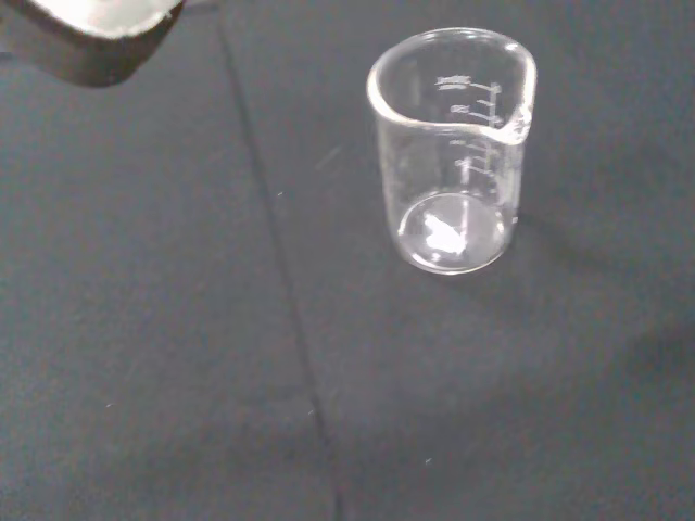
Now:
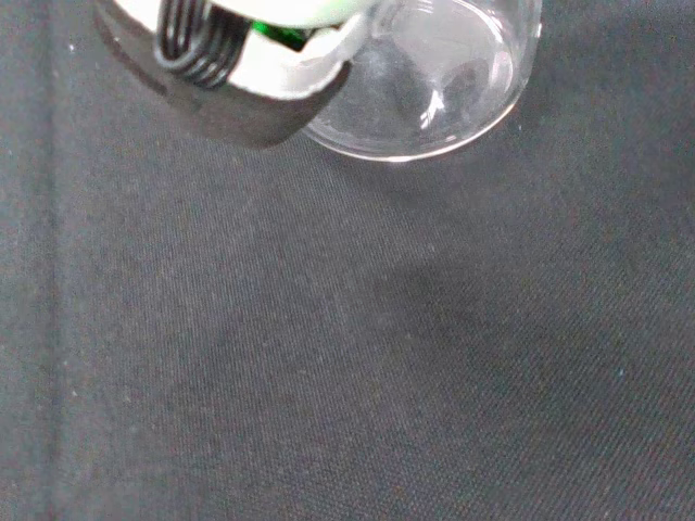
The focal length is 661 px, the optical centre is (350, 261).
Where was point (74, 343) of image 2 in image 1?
[307, 332]
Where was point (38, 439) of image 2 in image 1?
[299, 369]
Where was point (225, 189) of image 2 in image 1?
[364, 267]
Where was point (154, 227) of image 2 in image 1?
[334, 284]
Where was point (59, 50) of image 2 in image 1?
[270, 197]
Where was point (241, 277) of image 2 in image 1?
[376, 306]
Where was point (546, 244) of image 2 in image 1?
[510, 293]
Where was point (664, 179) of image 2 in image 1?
[560, 267]
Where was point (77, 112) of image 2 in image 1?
[286, 229]
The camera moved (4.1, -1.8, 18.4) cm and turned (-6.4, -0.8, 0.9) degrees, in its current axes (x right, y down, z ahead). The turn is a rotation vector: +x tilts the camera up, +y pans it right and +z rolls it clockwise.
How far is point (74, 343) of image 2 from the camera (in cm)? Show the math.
Same point in image 1: (307, 332)
Lens distortion: small
Without the rotation = (307, 332) rotated by (6.4, 0.8, -0.9) degrees = (317, 258)
Parallax in x = 317 − 74 = 243 px
Pixels from centre = 317 − 350 = -33 px
Depth = (focal length × move right − pixels from centre × move ahead) ÷ parallax = (661 × 4.1 − (-33) × 18.4) ÷ 243 = (2710.1 − (-607.2)) ÷ 243 = 3317.3 ÷ 243 = 13.7 cm
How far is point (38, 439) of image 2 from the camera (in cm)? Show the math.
Same point in image 1: (299, 369)
Lens distortion: small
Without the rotation = (299, 369) rotated by (6.4, 0.8, -0.9) degrees = (310, 295)
Parallax in x = 310 − 38 = 272 px
Pixels from centre = 310 − 350 = -40 px
Depth = (focal length × move right − pixels from centre × move ahead) ÷ parallax = (661 × 4.1 − (-40) × 18.4) ÷ 272 = (2710.1 − (-736)) ÷ 272 = 3446.1 ÷ 272 = 12.7 cm
